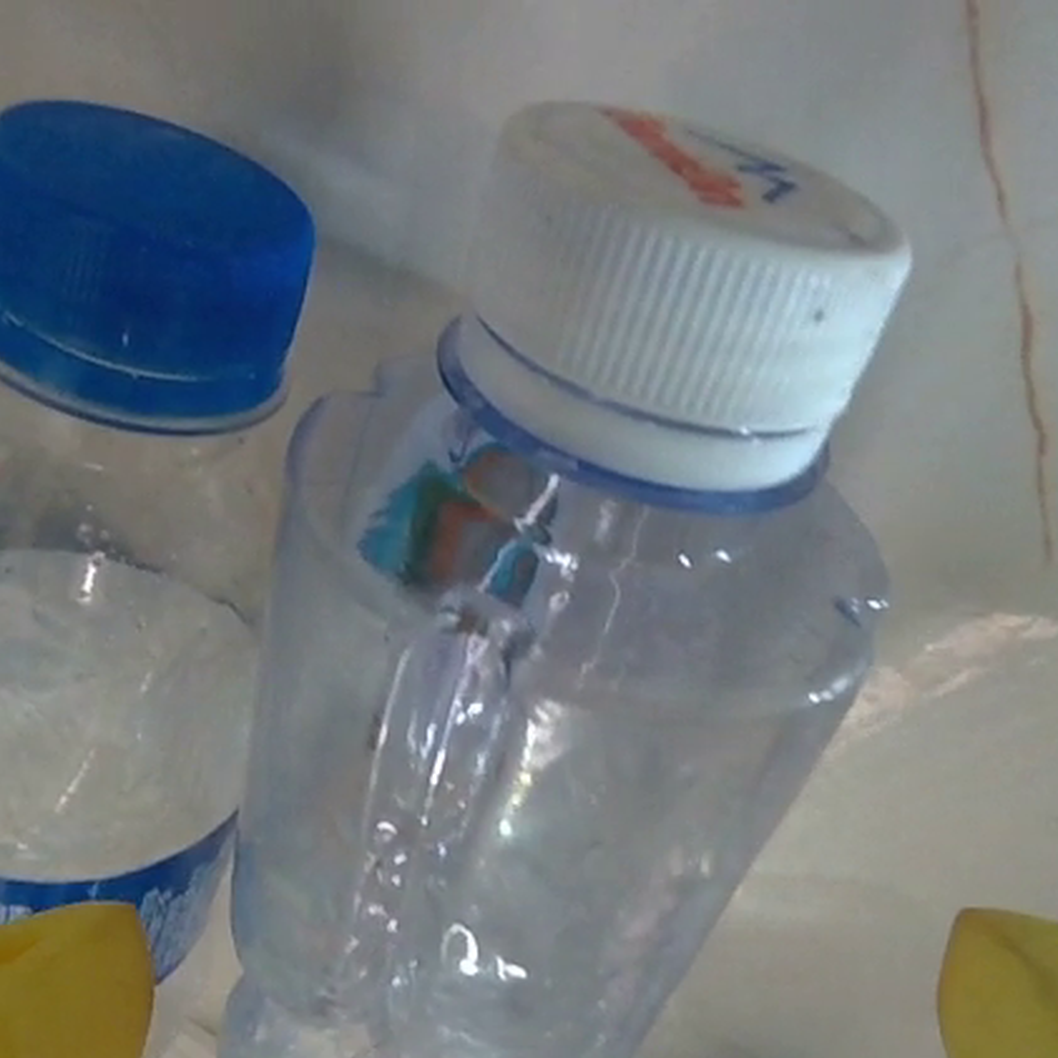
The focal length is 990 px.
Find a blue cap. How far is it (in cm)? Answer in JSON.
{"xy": [139, 262], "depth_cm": 8.3}
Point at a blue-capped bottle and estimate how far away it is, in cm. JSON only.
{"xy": [21, 589], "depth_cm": 9.9}
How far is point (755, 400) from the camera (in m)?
0.067
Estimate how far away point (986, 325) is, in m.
0.096
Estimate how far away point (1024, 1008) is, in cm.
8.0
